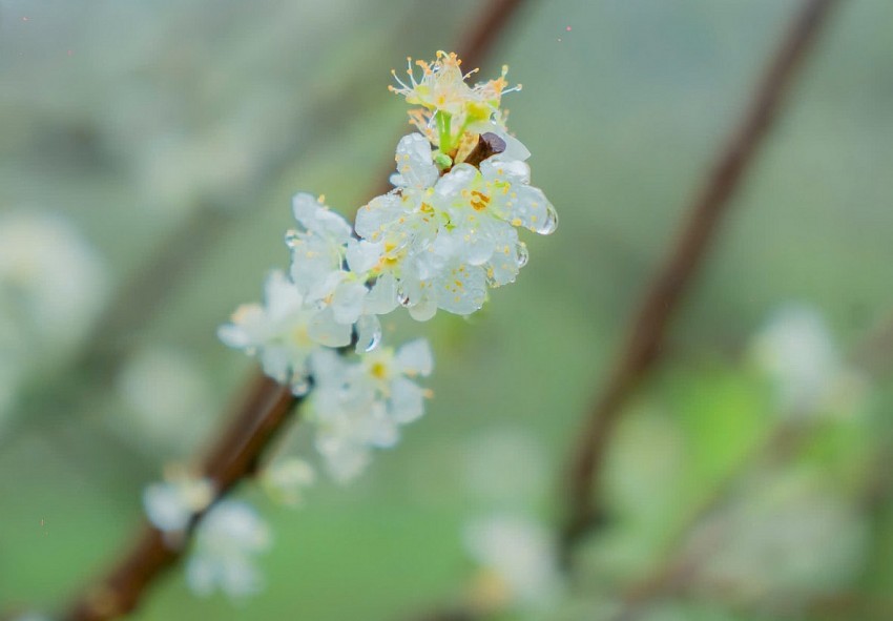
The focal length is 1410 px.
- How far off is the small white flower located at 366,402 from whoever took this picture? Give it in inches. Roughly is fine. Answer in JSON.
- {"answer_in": 9}
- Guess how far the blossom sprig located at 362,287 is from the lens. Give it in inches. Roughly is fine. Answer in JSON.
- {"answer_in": 8}
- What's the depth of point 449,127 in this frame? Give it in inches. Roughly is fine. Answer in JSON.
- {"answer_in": 8}
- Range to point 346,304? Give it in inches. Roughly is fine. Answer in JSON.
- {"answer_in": 8}
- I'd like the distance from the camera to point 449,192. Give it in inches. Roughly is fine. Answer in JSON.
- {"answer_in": 7}
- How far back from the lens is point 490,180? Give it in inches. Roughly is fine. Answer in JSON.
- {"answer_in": 8}
